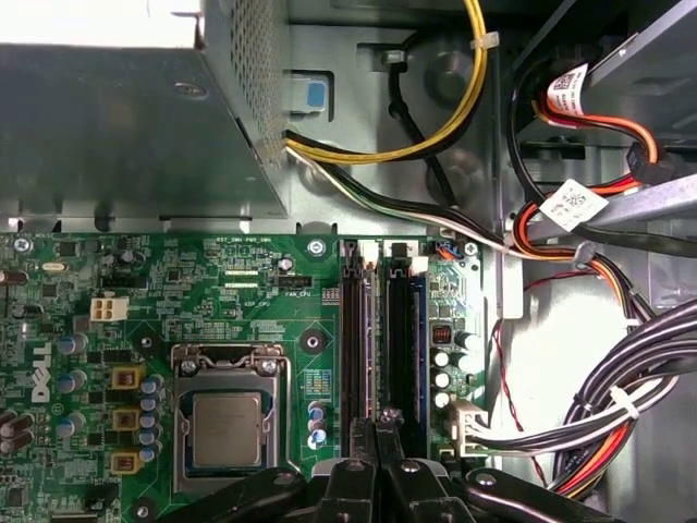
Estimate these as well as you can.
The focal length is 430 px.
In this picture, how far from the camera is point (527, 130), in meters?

Around 0.197 meters

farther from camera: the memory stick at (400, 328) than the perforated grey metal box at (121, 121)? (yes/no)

Yes

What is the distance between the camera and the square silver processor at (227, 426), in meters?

Around 0.190 meters

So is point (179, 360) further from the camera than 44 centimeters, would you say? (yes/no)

No

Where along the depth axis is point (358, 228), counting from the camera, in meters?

Around 0.212 meters

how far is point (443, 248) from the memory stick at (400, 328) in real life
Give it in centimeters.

Around 4.1 centimeters

